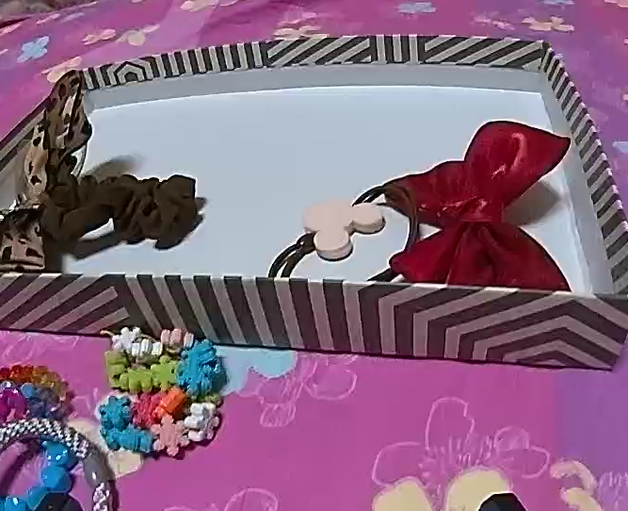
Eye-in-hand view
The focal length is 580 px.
Operator: What's the depth to the spot at (545, 54)? No need to be exact. Tell me briefly.
Robot: Close to 323 mm.
Operator: What's the camera's distance to the spot at (506, 111)? No need to be exact. Tell me briefly.
Robot: Around 331 mm.
Operator: Verify: the spot at (325, 434) has smaller depth from the camera than the spot at (553, 79). Answer yes or no.
Robot: yes
Operator: Does the camera see the spot at (458, 312) from a shorter distance than the spot at (92, 163)? Answer yes or no.
Robot: yes
